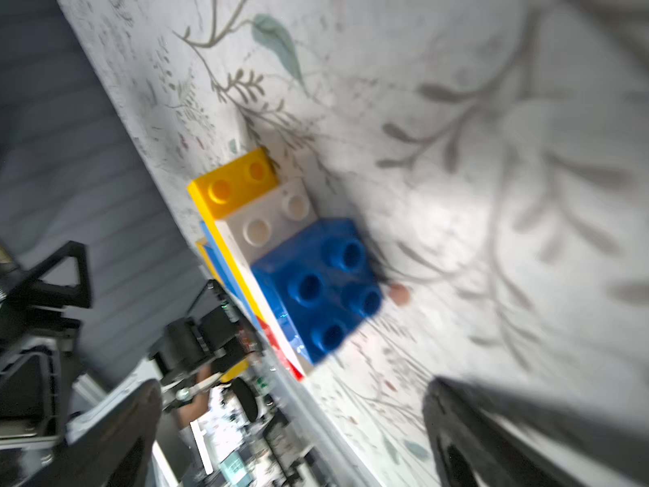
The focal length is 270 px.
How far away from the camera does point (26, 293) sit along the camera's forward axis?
8.85 inches

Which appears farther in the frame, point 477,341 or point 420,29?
point 477,341

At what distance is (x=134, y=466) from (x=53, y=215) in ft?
2.266

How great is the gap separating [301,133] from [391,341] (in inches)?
3.15

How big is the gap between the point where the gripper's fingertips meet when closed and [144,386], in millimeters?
50

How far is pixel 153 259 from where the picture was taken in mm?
667

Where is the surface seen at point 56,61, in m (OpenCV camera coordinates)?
(-0.511, -0.325, 0.461)

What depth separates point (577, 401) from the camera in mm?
63

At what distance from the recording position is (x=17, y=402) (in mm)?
164

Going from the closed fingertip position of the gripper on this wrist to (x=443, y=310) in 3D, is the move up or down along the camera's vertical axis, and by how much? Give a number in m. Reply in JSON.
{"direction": "up", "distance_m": 0.032}

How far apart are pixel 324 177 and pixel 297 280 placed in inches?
1.35

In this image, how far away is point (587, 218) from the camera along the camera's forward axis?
0.150 ft

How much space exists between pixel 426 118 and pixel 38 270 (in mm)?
328

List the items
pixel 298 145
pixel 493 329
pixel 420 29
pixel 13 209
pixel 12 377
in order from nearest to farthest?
pixel 420 29 → pixel 493 329 → pixel 298 145 → pixel 12 377 → pixel 13 209

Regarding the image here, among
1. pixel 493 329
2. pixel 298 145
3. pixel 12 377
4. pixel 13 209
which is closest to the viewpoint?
pixel 493 329

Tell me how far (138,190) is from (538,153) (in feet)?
2.414

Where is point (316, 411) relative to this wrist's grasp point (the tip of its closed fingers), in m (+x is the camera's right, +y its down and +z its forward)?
(-0.001, 0.140, 0.237)

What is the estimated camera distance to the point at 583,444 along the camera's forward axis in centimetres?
6.7

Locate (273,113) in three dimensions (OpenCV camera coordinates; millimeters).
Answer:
(-19, -44, 96)

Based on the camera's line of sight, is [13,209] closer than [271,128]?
No

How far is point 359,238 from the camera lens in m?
0.093

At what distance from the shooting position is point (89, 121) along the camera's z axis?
1.678 feet

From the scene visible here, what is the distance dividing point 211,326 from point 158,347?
8.9 centimetres

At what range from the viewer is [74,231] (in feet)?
1.793

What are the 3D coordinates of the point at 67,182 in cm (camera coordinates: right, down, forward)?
(-54.2, -12.0, 51.6)

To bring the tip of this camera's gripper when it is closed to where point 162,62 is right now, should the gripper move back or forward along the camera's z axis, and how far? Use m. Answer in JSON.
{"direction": "forward", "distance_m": 0.069}

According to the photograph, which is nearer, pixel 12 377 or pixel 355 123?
pixel 355 123
